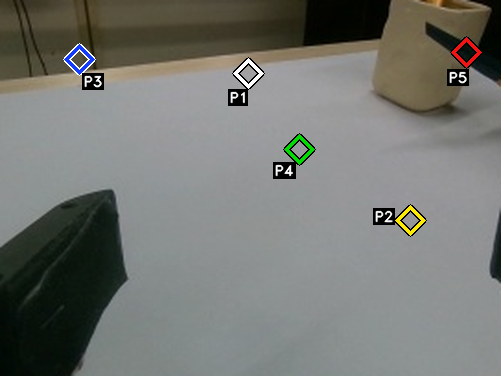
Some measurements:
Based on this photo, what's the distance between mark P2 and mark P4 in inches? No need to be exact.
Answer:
4
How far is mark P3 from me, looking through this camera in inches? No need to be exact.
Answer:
57
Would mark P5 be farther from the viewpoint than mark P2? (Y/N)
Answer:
Y.
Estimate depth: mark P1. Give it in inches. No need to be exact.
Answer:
19
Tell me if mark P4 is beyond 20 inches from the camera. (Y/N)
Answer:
N.
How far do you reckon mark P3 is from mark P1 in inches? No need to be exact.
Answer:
46
